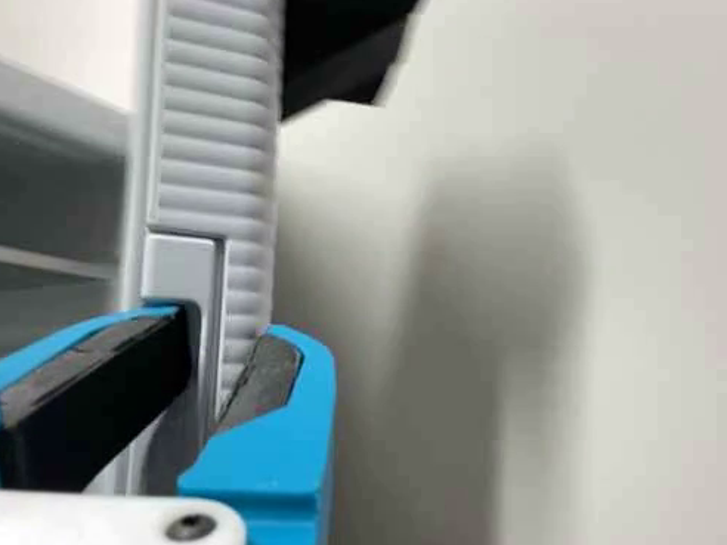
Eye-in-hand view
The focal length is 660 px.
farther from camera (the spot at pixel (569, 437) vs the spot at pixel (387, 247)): the spot at pixel (387, 247)
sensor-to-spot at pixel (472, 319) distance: 30.3 cm
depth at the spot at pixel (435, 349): 30.6 cm
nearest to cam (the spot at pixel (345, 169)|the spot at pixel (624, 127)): the spot at pixel (624, 127)
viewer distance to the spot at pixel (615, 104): 30.0 cm
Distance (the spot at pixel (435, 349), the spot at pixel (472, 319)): 2.2 cm
